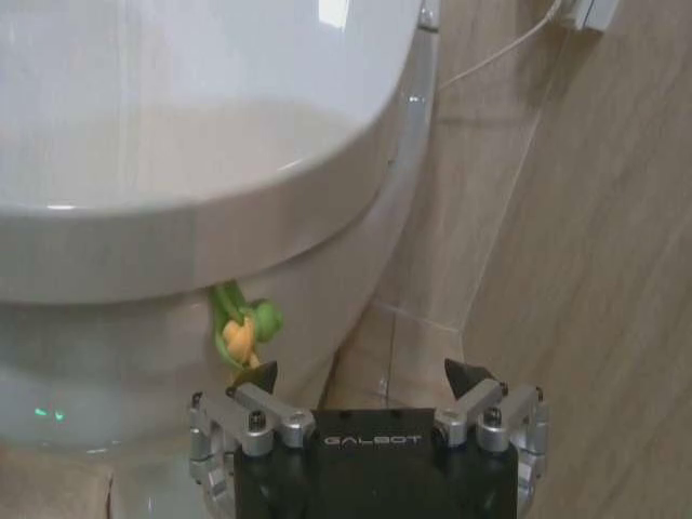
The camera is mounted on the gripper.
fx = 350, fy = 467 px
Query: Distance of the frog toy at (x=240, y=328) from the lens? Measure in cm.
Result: The frog toy at (x=240, y=328) lies at roughly 19.6cm from the camera.
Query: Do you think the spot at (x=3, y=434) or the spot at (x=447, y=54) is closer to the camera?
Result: Looking at the spot at (x=3, y=434) and the spot at (x=447, y=54), what sits nearer the lens is the spot at (x=3, y=434).
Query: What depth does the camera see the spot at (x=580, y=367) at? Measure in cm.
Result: The z-distance from the camera to the spot at (x=580, y=367) is 43.4cm.
